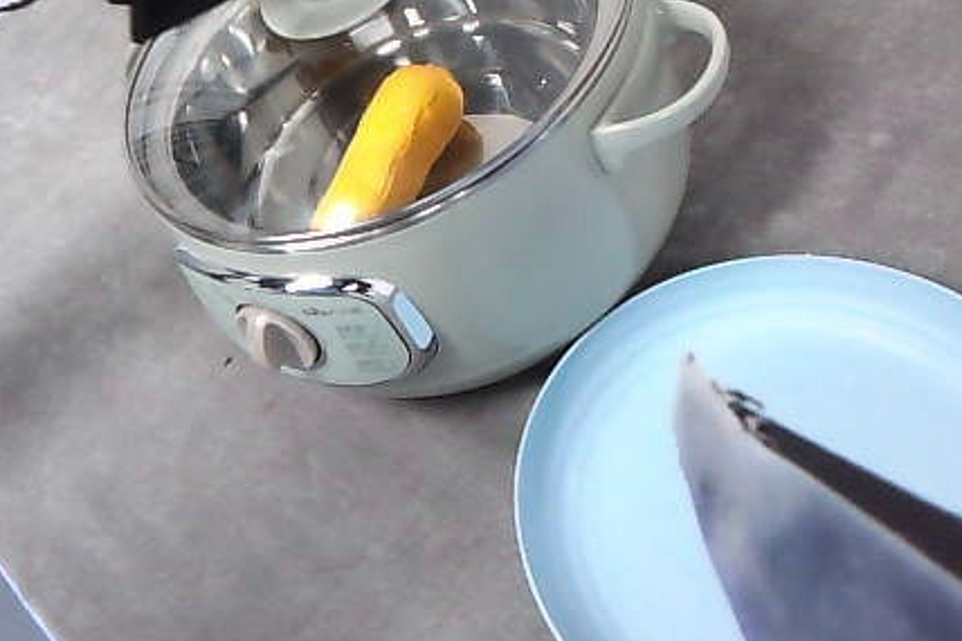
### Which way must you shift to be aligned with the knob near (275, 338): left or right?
Left.

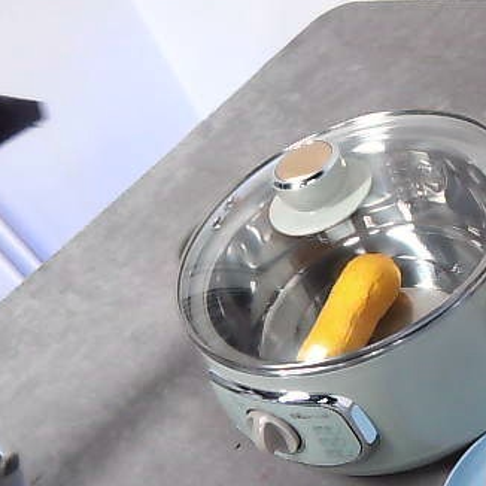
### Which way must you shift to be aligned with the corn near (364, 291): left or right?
Right.

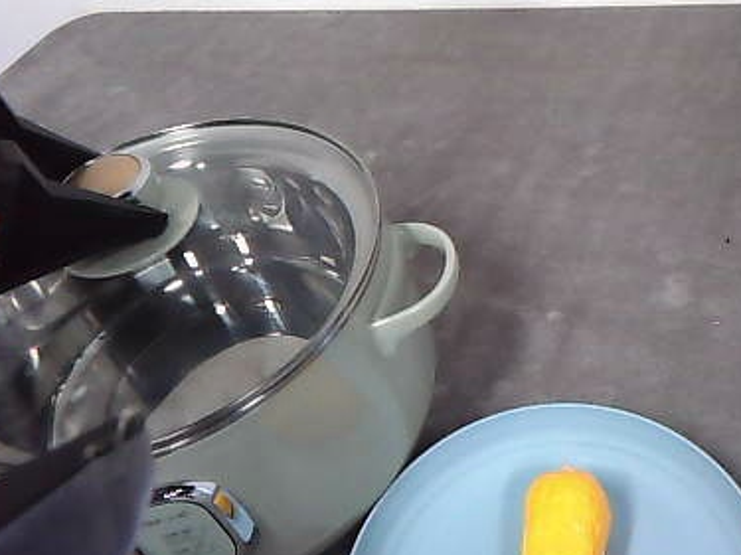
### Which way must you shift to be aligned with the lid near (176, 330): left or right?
Left.

